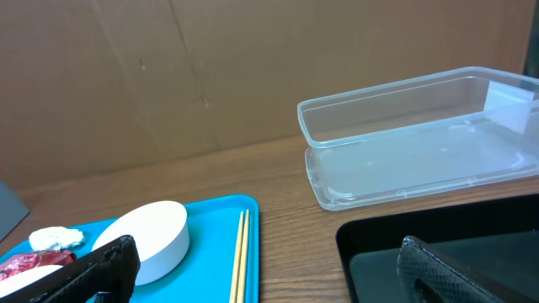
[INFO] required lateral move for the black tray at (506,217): right
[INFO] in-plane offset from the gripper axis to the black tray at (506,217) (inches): 9.7 right, 4.3 down
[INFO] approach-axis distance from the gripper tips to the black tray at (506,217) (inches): 6.1
